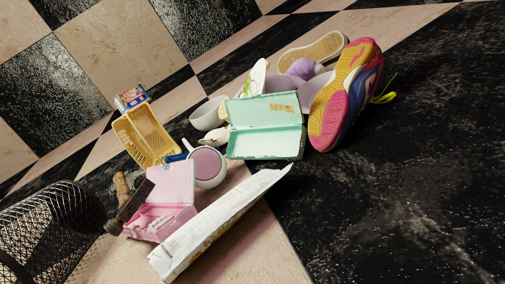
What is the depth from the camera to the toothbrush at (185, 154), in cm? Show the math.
Edge pixels: (164, 160), (219, 148)
Physical size across the line of sight: about 13.5 cm
Size in pixels = sqrt((219 - 164)^2 + (160 - 148)^2) = 56 px
Focal length: about 360 px
Depth = focal length * physical size / size in pixels = 360 * 13.5 / 56 = 86.8 cm
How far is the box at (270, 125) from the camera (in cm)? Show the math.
Edge pixels: (230, 131), (306, 130)
Physical size across the line of sight: about 15.4 cm
Size in pixels = sqrt((306 - 230)^2 + (131 - 130)^2) = 76 px
Depth = focal length * physical size / size in pixels = 360 * 15.4 / 76 = 72.9 cm
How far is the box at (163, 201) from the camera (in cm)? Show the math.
Edge pixels: (188, 159), (152, 242)
Physical size across the line of sight: about 18.4 cm
Size in pixels = sqrt((188 - 152)^2 + (242 - 159)^2) = 90 px
Depth = focal length * physical size / size in pixels = 360 * 18.4 / 90 = 73.6 cm
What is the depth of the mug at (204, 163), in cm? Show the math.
Edge pixels: (184, 137), (201, 188)
Physical size across the line of sight: about 11.4 cm
Size in pixels = sqrt((201 - 184)^2 + (188 - 137)^2) = 54 px
Depth = focal length * physical size / size in pixels = 360 * 11.4 / 54 = 76.0 cm
